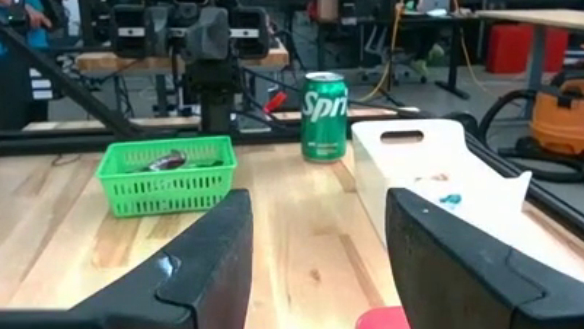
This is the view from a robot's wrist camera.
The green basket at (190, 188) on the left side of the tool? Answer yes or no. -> yes
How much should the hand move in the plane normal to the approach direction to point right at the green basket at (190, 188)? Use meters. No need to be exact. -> 0.12 meters to the left, then 0.19 meters down
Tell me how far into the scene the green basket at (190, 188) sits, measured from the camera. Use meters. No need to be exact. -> 0.53 meters
